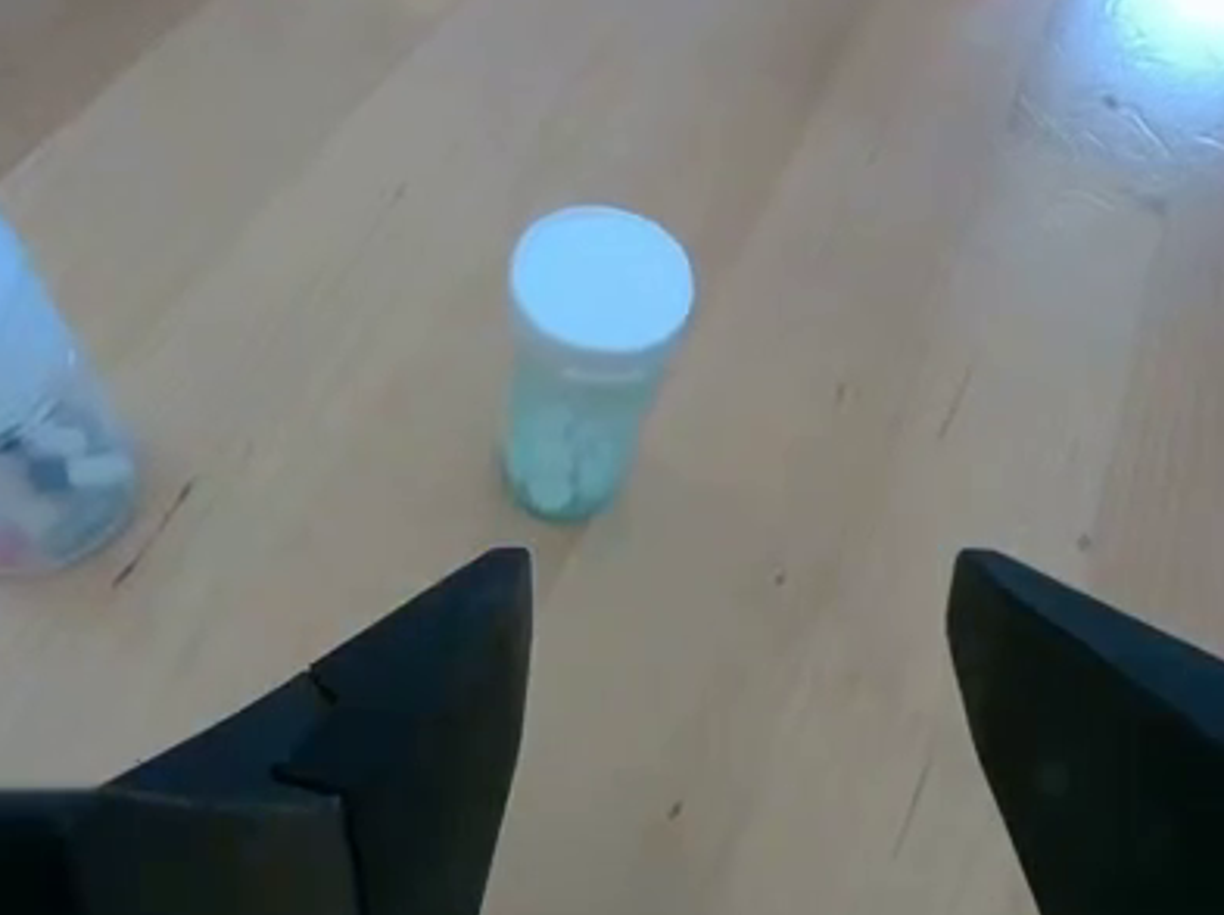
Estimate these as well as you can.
I'm about to grab the green-tinted bottle. How wide is it? about 22 mm
